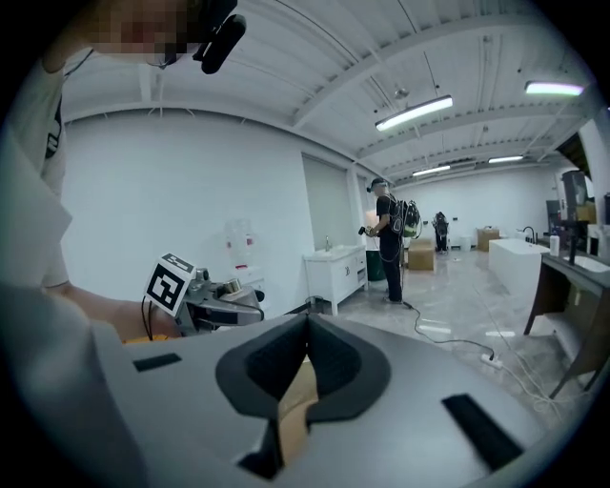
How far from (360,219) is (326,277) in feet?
7.109

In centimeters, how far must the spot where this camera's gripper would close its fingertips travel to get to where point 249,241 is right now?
137.5

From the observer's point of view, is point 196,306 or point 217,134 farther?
point 217,134

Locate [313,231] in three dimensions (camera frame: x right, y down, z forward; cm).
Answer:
(10.8, -23.2, 247.4)

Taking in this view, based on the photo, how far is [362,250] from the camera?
2.370 m

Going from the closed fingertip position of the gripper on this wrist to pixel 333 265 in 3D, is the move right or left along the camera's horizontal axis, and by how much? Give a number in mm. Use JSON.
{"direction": "right", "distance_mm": 342}

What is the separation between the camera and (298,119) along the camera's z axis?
5.709 feet

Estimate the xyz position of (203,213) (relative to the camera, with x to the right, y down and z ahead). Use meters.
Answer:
(-1.099, -0.325, 1.322)

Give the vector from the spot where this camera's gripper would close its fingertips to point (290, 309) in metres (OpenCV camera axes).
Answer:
(-0.231, 0.876, 1.844)

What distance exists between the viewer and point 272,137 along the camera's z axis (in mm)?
1880

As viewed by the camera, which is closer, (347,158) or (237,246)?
(237,246)

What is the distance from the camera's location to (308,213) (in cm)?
226.2

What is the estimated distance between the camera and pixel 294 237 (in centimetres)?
205.8

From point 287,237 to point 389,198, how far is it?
1.462 meters

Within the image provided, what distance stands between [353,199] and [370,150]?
1288 mm

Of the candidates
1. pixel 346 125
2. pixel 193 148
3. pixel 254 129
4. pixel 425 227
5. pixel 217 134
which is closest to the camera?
pixel 193 148

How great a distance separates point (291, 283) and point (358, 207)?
2.548 m

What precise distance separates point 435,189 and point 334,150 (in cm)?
397.5

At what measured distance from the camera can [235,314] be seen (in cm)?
18.7

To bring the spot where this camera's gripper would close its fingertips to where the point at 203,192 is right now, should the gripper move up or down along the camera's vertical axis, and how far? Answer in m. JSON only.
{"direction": "up", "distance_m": 0.625}

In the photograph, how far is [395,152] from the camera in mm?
3104

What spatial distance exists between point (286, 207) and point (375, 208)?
342.7 centimetres

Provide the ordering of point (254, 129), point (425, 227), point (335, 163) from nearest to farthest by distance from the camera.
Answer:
1. point (254, 129)
2. point (335, 163)
3. point (425, 227)

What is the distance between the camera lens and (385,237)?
5.819 ft

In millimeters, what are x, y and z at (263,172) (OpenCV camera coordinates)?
(-587, -984, 1787)

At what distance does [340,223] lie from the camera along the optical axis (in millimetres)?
3091

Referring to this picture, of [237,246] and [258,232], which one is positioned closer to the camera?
[237,246]
